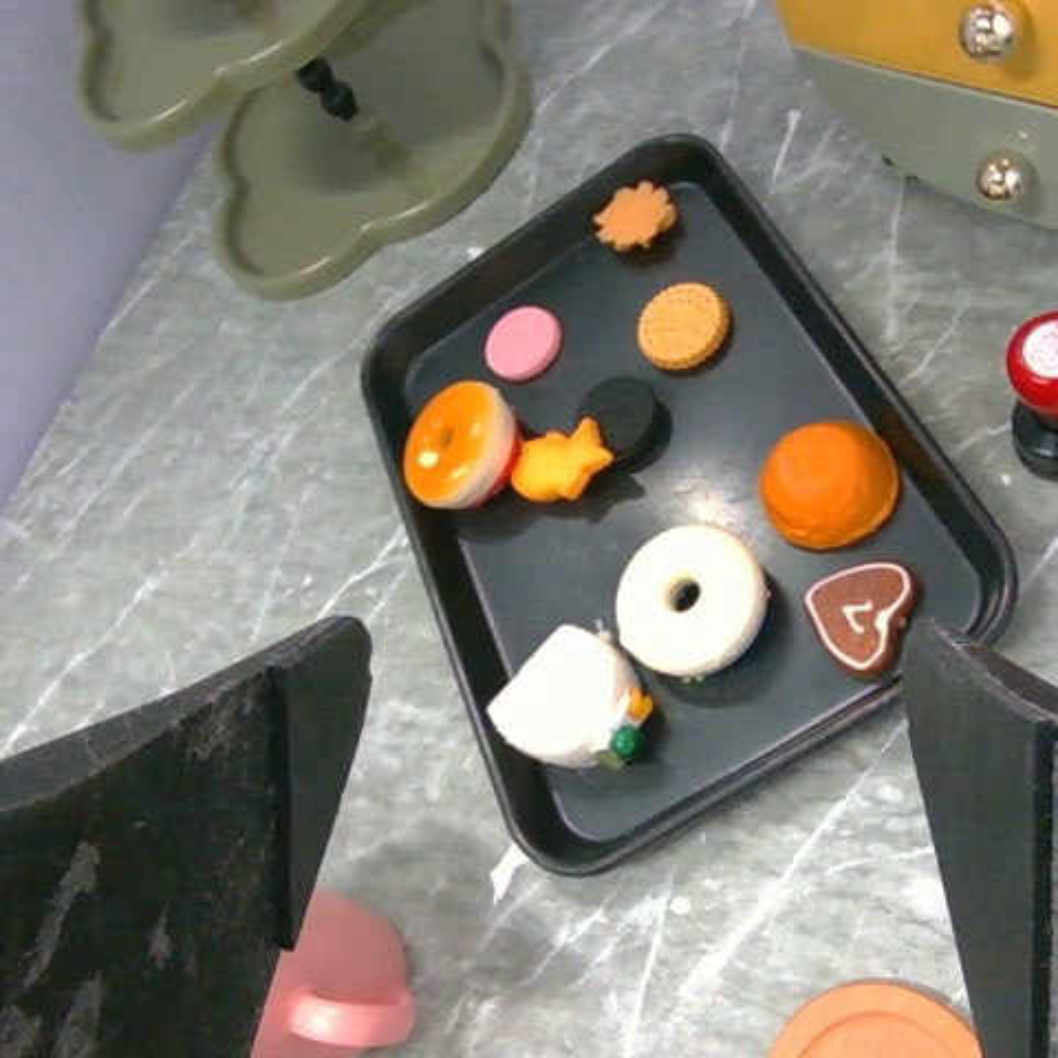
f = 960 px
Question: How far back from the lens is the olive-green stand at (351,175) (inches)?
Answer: 25.7 in from the camera.

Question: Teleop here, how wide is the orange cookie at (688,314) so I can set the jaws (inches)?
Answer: I'd put it at 1.9 in.

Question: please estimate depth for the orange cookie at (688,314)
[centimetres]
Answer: Roughly 49.2 cm from the viewpoint.

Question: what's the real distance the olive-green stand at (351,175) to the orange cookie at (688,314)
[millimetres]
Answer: Best guess: 308 mm.

